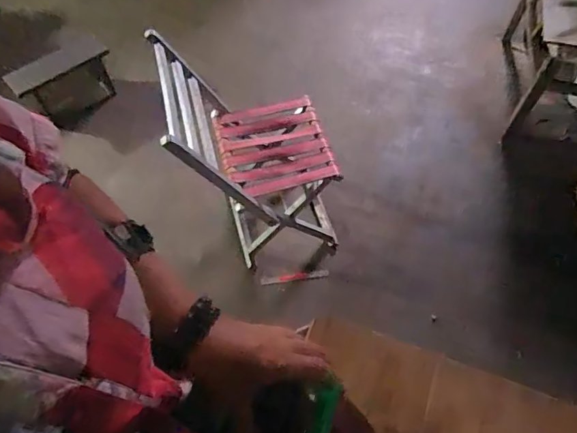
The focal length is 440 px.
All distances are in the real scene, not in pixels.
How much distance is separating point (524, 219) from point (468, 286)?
321mm

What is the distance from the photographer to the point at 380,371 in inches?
20.32

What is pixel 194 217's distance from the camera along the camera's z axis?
81.48 inches

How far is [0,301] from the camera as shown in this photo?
22.0 centimetres

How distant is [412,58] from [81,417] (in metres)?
2.256

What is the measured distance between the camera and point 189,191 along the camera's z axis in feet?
6.884

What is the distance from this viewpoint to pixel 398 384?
1.671ft

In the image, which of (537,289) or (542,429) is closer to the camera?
(542,429)

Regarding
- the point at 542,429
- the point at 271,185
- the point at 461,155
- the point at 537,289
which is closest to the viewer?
the point at 542,429

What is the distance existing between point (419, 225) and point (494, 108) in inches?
28.66

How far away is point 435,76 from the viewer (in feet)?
6.655

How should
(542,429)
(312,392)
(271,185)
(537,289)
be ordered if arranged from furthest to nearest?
1. (537,289)
2. (271,185)
3. (542,429)
4. (312,392)

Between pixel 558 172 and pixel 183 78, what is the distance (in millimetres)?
1396

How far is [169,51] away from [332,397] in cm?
109.3

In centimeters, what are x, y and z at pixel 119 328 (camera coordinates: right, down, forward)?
(-11.2, 7.4, 28.8)

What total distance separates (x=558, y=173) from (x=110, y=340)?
1802 mm

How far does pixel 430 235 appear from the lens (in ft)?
5.493

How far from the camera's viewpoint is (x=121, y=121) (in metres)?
2.114

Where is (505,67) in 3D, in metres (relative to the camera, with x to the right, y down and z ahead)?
(1.029, -0.705, 2.107)

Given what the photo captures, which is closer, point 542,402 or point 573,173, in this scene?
point 542,402

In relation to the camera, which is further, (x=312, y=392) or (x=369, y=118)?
(x=369, y=118)

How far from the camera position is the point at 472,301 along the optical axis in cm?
154.8

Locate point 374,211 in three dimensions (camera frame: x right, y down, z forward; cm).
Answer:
(34.4, -2.2, 176.5)
